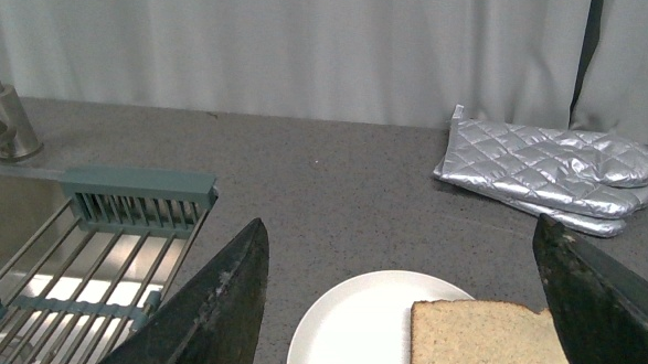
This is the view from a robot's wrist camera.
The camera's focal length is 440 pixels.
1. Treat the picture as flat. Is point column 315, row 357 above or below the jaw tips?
Below
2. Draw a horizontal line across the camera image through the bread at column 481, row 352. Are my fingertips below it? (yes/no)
No
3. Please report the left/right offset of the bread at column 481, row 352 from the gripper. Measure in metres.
0.092 right
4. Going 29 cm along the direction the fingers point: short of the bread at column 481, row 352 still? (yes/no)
No
